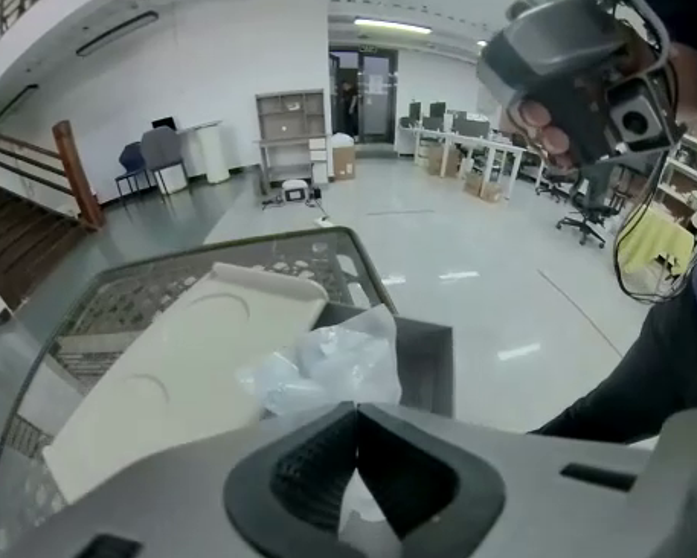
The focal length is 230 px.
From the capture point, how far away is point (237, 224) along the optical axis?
1.935 m

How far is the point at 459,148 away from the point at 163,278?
4.429 m

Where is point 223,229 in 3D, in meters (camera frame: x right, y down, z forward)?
(-0.961, -0.392, 1.644)

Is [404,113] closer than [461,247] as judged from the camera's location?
No

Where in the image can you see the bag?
[321,365]

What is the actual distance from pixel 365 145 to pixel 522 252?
4074 millimetres

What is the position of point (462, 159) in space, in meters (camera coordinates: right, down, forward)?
(1.948, -2.087, 3.511)

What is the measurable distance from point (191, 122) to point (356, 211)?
249.2 centimetres

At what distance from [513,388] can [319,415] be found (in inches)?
45.75

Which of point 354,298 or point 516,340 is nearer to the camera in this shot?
point 354,298

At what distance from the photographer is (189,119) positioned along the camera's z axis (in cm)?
232.6

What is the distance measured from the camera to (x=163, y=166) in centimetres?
192.5

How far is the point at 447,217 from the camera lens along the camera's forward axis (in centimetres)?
229.5

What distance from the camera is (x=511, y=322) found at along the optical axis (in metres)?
1.162

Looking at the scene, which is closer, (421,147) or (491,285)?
(491,285)

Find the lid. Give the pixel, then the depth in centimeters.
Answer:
[167,374], 12.4 centimeters

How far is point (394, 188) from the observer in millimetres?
3002

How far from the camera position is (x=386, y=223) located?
2.154 metres

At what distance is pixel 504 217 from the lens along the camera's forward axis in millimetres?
2374
